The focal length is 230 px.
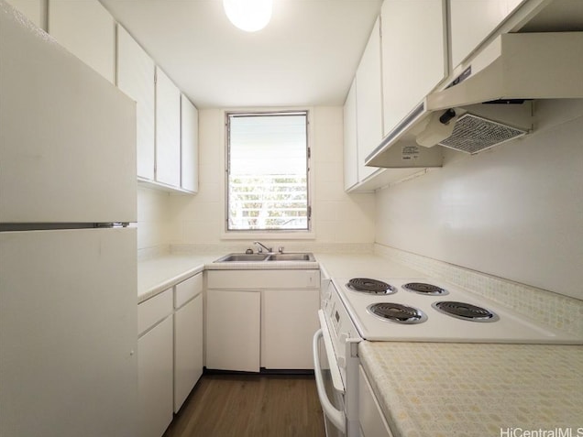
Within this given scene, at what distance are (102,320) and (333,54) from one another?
1.92 m

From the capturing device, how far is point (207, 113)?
93.0 inches

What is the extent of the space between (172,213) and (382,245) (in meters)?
2.11

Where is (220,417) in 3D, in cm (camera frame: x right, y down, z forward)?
(-45, 126, 143)

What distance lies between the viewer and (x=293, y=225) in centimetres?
237

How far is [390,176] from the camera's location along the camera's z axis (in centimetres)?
157

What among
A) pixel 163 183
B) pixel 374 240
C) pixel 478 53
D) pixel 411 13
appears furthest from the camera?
pixel 374 240

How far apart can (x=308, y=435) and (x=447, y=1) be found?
2.06 metres

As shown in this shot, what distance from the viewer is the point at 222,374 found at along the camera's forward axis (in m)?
1.83

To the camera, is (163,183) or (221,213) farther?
(221,213)

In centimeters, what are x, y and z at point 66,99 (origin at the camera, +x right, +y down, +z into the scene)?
(-59, -31, 59)

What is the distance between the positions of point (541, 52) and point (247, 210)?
7.08 ft

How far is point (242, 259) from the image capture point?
225 centimetres

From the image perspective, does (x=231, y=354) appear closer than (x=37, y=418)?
No

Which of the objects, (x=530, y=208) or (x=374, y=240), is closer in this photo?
(x=530, y=208)

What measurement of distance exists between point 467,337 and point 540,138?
69 cm

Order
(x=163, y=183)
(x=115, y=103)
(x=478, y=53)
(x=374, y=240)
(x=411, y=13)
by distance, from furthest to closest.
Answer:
1. (x=374, y=240)
2. (x=163, y=183)
3. (x=411, y=13)
4. (x=115, y=103)
5. (x=478, y=53)

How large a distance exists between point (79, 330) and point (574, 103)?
1.52 m

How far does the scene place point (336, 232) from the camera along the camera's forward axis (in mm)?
2326

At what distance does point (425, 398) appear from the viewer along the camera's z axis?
1.36ft

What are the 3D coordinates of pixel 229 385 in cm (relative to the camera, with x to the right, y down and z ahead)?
(-47, 126, 171)

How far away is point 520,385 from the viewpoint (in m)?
0.45

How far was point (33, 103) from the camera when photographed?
516 millimetres
